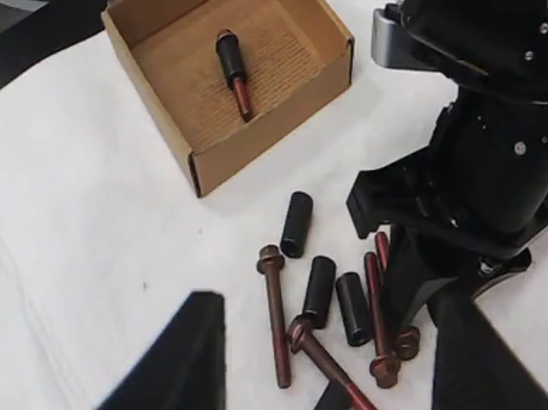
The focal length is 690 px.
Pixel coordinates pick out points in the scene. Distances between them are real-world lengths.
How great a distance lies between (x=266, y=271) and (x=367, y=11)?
23.7cm

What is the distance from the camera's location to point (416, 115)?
469mm

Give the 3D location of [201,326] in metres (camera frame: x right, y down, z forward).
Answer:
(-0.010, 0.018, 0.105)

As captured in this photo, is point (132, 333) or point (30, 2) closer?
point (132, 333)

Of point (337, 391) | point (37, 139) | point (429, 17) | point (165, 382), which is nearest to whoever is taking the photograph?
point (165, 382)

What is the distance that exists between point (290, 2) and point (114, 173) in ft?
0.608

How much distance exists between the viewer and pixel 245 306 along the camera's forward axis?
0.408 m

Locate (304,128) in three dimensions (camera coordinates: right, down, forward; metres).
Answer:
(0.021, -0.052, 0.473)

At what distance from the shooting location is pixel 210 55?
1.705 feet

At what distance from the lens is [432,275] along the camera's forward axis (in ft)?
1.081

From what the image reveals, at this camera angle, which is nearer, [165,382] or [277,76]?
[165,382]

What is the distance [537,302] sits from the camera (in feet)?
1.266

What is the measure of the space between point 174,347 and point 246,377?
295 mm

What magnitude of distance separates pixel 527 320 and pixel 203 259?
19.1 centimetres

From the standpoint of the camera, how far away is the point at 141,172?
0.471m

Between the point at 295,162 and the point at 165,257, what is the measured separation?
10.3cm

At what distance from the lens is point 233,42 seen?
1.655ft

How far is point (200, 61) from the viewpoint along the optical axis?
518 mm

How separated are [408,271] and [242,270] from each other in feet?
0.375

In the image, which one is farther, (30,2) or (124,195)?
(30,2)

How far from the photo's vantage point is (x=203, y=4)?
0.551 meters

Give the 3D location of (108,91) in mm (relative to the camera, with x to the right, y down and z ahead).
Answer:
(-120, -83, 513)

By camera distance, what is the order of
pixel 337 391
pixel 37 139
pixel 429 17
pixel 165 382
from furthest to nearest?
1. pixel 37 139
2. pixel 337 391
3. pixel 429 17
4. pixel 165 382
